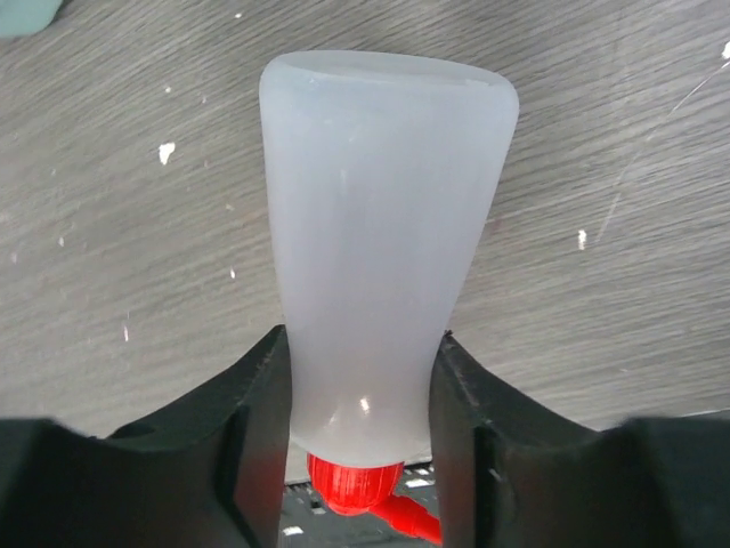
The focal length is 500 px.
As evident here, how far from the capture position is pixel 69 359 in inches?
11.18

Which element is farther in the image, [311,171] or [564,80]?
[564,80]

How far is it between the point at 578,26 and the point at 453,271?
11.5 cm

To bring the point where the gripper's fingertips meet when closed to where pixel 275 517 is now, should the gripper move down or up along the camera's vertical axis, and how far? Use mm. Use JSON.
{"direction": "down", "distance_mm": 35}

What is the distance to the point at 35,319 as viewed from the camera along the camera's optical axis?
0.28m

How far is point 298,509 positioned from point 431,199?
9.69 inches

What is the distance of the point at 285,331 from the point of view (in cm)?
13.6

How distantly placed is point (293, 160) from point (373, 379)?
0.06 meters

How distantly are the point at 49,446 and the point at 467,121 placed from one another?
90mm

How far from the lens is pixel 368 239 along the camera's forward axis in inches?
4.34

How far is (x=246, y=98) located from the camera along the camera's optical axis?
20.7 cm

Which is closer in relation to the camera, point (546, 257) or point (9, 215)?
point (546, 257)

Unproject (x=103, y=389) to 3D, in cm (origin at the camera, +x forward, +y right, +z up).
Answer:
(28.7, -15.3, -6.8)

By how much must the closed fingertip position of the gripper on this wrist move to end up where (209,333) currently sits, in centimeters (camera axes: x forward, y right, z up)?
(10.7, -7.9, -1.1)

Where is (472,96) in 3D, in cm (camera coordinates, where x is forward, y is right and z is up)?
(10.0, 2.2, 3.6)

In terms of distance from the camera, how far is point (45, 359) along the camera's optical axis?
288 millimetres

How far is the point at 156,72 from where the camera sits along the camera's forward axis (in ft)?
0.69

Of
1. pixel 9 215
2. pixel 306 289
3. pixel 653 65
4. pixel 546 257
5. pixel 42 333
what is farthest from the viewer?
pixel 42 333

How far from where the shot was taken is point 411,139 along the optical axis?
0.10 meters

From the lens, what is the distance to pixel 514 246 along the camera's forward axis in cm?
20.7

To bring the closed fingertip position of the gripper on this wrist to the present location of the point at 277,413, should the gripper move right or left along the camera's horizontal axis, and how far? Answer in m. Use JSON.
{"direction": "left", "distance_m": 0.018}

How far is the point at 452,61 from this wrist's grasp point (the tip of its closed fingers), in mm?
112

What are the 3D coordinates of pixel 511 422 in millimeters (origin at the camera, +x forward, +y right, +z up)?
(76, 23, -23)

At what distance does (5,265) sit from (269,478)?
24.7 centimetres

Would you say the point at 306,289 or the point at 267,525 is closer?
the point at 267,525

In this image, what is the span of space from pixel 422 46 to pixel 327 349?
12.4 centimetres

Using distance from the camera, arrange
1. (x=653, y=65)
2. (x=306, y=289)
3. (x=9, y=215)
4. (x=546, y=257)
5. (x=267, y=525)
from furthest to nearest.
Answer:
1. (x=9, y=215)
2. (x=546, y=257)
3. (x=653, y=65)
4. (x=306, y=289)
5. (x=267, y=525)
